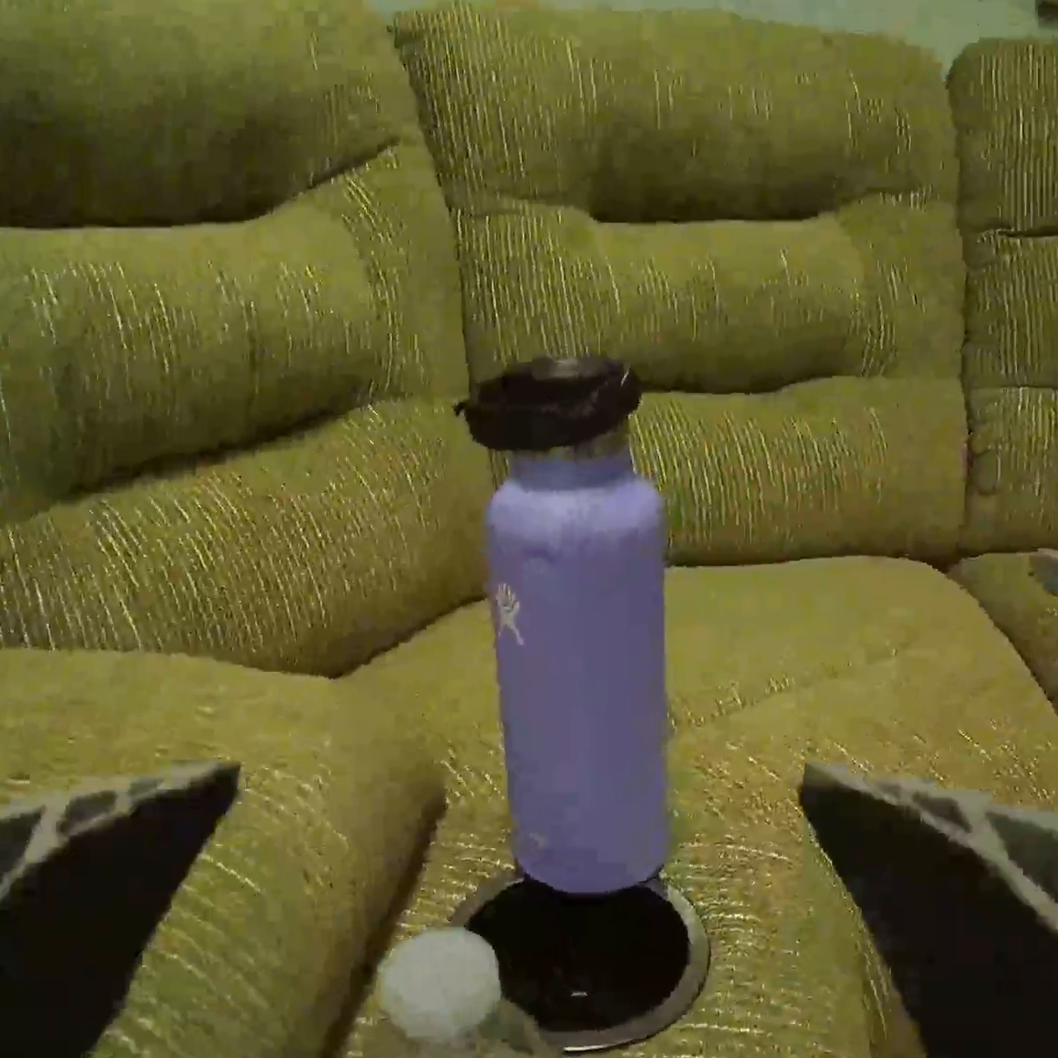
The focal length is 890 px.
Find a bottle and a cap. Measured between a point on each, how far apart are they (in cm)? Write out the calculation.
Bottle: at (576, 517), depth ~ 34.1 cm
Cap: at (552, 403), depth ~ 32.6 cm
Difference in the image plane ~ 4.3 cm
Depth difference = 34.1 - 32.6 = 1.5 cm
Distance = sqrt(difference in the image plane**2 + depth difference**2) = sqrt(4.3**2 + 1.5**2) = 4.6 cm
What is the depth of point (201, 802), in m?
0.103
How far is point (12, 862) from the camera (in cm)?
7.6
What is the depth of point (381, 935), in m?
0.368
